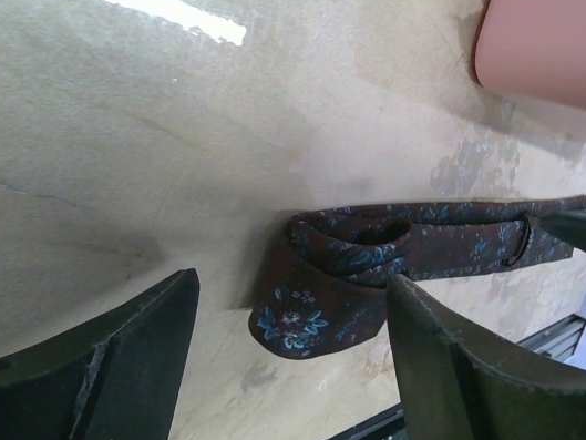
Find the distance between the point at (454, 29) and the camera. Use centimeters. Roughly is fine. Just the number. Answer: 22
What distance separates the point at (325, 284) from the point at (61, 237) (centimeters)? Roughly is fine. Just the number. Answer: 9
Would you say the point at (487, 298) or the point at (61, 237) is farther from the camera? Answer: point at (487, 298)
The point at (577, 51) is less than 8 centimeters from camera, true? Yes or no? Answer: No
The point at (325, 284) is how far from the camera (centimeters)? Roughly is fine. Just the number. Answer: 16
From the camera's point of view, how much farther is the point at (355, 96) than the point at (450, 395) (centimeters)? Roughly is fine. Just the number. Answer: 12
